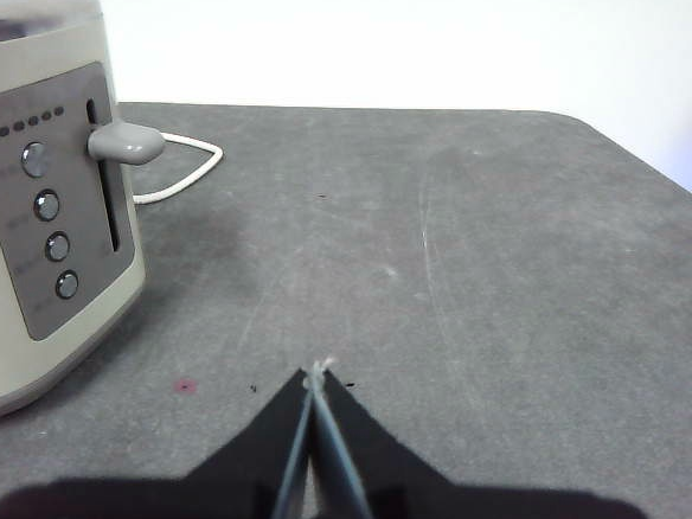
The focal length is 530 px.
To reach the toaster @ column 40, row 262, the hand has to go left.
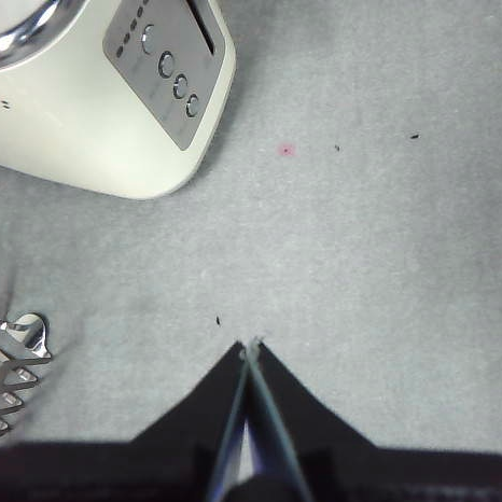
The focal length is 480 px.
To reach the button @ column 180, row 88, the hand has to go left.
